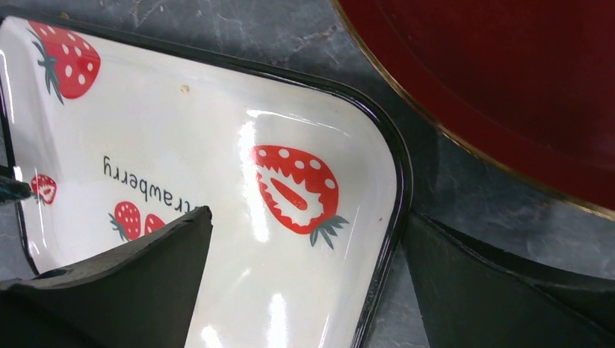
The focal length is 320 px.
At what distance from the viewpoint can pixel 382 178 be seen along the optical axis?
14.9cm

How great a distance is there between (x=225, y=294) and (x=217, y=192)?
7.3 cm

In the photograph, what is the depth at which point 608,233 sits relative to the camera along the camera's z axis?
0.386 feet

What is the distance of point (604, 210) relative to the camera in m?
0.095

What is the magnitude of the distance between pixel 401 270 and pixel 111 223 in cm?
23.5

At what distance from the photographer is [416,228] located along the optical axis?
0.416 ft

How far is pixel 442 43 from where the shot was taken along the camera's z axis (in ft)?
0.409

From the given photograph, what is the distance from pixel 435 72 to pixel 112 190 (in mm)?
247

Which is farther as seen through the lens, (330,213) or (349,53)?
(330,213)

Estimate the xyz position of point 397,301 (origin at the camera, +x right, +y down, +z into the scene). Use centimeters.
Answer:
(4.6, 6.6, 16.5)

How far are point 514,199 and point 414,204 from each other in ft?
0.131

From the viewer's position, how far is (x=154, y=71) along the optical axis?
0.202 m

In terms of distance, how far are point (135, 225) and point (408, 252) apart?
210mm

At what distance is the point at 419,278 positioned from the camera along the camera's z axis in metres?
0.124

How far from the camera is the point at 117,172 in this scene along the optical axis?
24.5 centimetres

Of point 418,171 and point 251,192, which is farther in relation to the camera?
point 251,192

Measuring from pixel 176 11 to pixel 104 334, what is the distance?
0.584ft

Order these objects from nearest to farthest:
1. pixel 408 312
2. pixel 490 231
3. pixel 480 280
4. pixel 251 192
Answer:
pixel 480 280, pixel 490 231, pixel 408 312, pixel 251 192

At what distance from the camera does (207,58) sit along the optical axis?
0.590 ft

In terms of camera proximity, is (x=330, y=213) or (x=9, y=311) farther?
(x=330, y=213)

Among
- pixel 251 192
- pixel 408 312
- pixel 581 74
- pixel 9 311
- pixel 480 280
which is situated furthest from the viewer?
pixel 251 192

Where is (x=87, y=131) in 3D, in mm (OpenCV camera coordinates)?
(-172, -33, 251)

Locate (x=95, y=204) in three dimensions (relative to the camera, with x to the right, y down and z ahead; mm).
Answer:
(-179, 26, 272)
